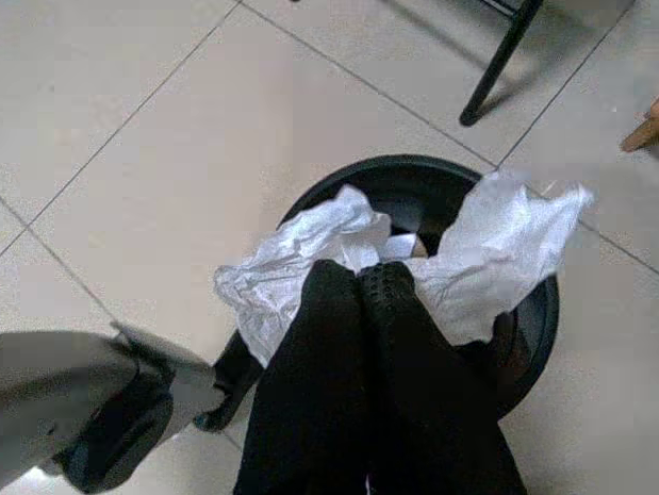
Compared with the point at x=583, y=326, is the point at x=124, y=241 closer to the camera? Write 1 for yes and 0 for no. 0
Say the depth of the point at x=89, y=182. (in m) The distance from the camera to the point at x=89, y=182 is 0.731 metres.
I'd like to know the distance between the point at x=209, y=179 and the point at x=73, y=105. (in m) distance from the point at x=209, y=179 to the point at x=73, y=105 is roughly 0.329 metres
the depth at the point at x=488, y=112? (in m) The distance between the lens and the point at x=488, y=112 is 0.640 metres.
